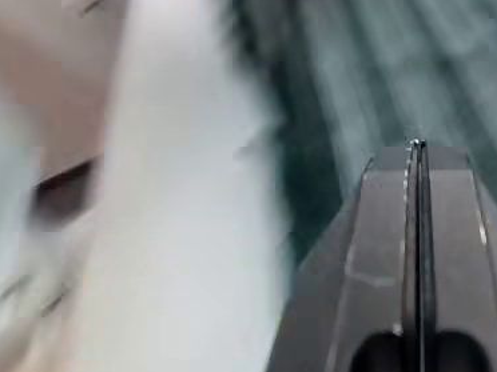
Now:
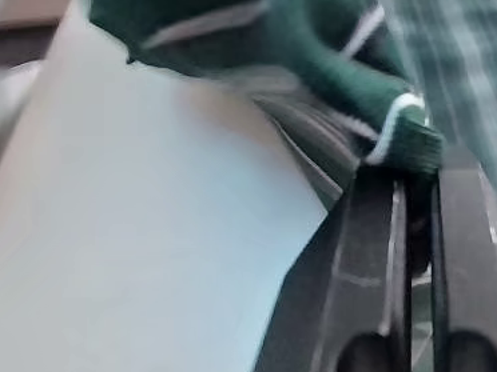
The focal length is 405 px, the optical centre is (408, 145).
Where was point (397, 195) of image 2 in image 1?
on the gripper
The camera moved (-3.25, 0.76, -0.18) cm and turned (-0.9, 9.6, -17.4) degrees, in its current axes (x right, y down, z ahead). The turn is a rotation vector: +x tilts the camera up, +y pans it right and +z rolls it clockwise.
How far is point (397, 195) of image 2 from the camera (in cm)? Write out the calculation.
In image 1: it moves with the camera, so can't triangulate
Depth ≈ 6.8 cm
